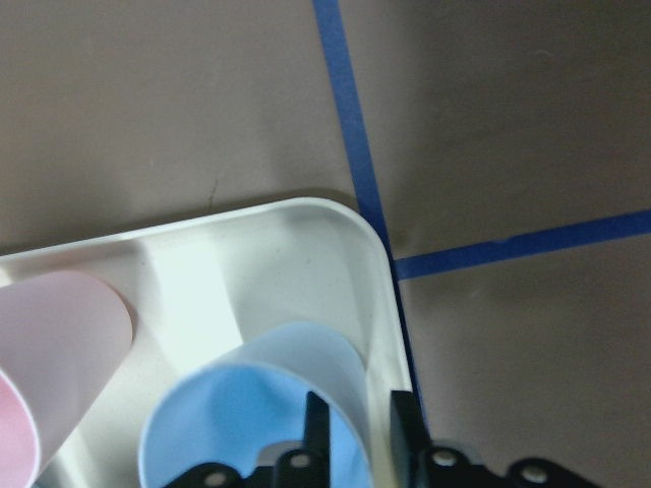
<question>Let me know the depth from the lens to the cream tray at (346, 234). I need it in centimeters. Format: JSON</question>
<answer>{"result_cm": 20.8}</answer>
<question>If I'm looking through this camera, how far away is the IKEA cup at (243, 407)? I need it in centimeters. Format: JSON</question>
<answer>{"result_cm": 20.0}</answer>
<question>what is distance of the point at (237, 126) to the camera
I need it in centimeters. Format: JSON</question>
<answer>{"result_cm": 20.6}</answer>
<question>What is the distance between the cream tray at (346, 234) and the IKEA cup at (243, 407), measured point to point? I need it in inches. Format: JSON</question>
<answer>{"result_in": 3.4}</answer>
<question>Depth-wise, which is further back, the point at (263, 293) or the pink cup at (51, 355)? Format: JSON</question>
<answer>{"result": "point at (263, 293)"}</answer>
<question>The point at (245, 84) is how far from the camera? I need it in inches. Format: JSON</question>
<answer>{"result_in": 7.9}</answer>
